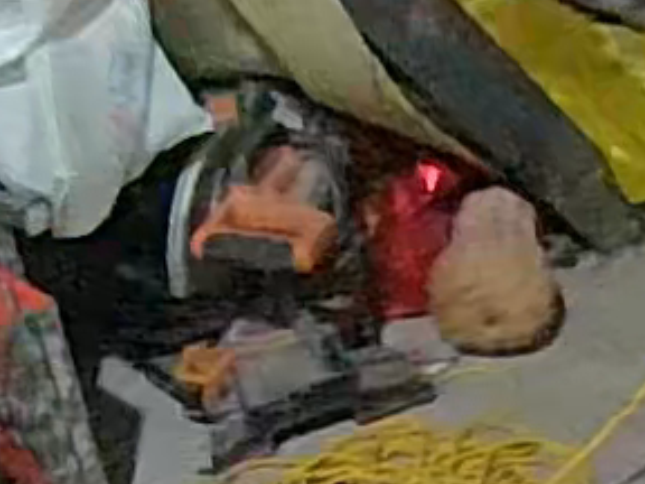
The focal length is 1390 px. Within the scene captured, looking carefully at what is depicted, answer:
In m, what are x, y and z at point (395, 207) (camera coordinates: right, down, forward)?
(0.105, -0.049, 2.042)

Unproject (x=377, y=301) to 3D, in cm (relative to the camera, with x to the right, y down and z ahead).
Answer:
(8.1, 9.0, 207.3)

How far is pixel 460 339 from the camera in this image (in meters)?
2.052

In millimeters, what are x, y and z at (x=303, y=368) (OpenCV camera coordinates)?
(-26, 173, 1884)

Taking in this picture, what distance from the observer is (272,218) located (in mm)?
1798

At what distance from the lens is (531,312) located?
204.4 centimetres

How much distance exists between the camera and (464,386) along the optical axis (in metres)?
1.943

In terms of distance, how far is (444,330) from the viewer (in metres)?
2.065

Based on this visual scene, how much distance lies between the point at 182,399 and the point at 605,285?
717 millimetres

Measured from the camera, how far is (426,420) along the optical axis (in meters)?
1.887

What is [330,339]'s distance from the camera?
190.1 centimetres

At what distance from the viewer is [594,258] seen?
2.163 m

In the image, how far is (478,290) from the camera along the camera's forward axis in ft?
6.653

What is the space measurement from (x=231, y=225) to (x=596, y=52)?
665 mm

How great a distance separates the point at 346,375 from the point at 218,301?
8.63 inches
